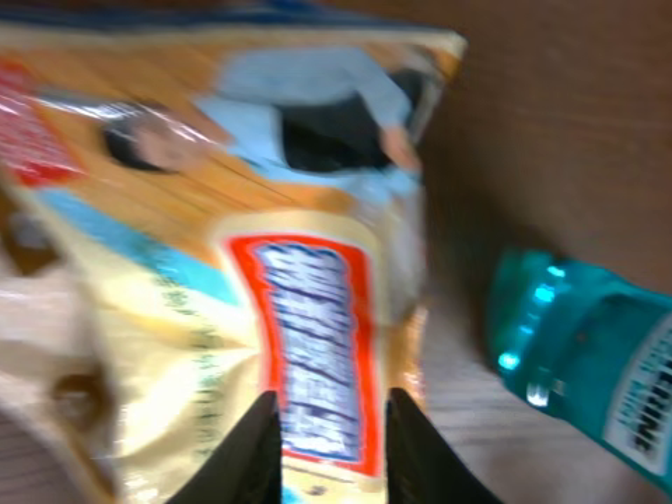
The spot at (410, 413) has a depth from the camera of 80 mm.
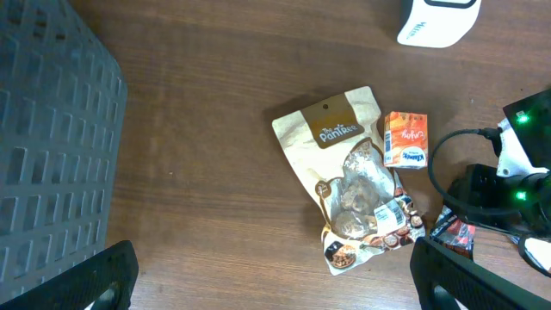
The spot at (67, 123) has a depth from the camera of 265 mm.
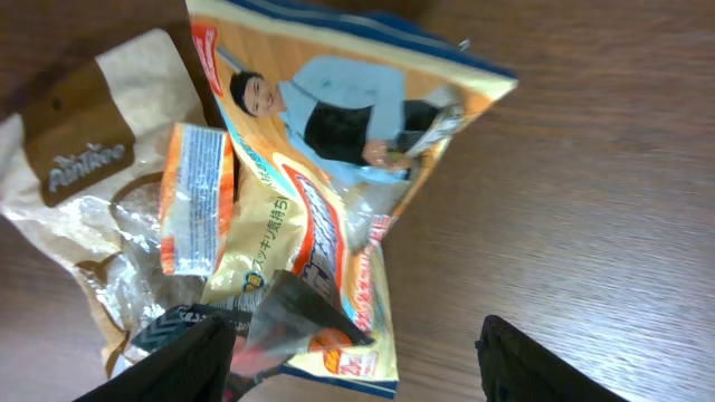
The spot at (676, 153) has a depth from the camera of 169 mm.
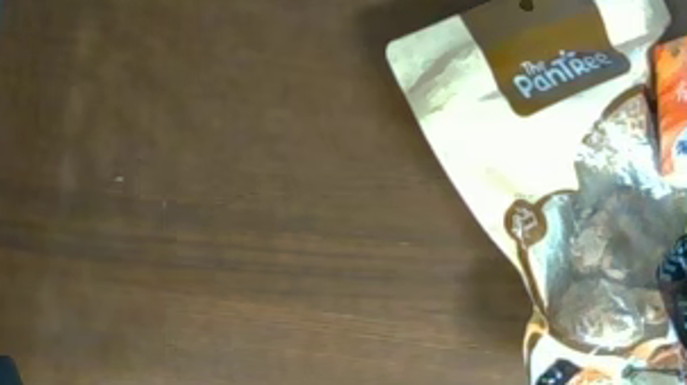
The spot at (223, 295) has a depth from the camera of 400 mm.
